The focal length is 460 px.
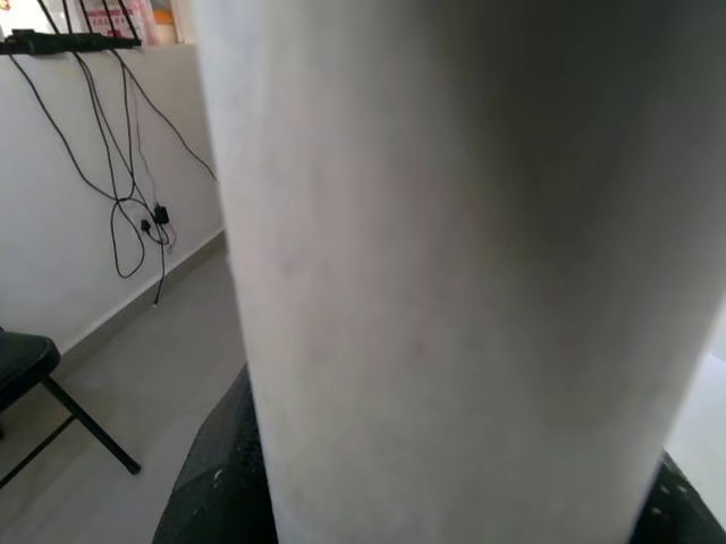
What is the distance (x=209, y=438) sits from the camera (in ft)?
0.23

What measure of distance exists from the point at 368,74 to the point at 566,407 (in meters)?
0.04

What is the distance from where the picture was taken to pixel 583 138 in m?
0.05

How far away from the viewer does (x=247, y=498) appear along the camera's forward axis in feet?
0.20

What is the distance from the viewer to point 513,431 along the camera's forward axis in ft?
0.19

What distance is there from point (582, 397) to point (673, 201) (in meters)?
0.03

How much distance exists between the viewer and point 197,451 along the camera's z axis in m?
0.07

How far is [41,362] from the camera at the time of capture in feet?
2.51

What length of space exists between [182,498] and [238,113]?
0.162 feet

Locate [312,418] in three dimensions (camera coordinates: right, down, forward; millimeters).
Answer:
(-7, 20, 61)

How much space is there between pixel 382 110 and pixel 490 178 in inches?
0.52

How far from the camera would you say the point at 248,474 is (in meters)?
0.06

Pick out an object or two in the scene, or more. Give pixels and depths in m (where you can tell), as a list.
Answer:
- leg [454, 273]: 0.051 m
- dark chair [28, 367]

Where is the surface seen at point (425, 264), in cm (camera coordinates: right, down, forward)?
(0.7, 0.0, 5.1)

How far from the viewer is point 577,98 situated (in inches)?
1.83
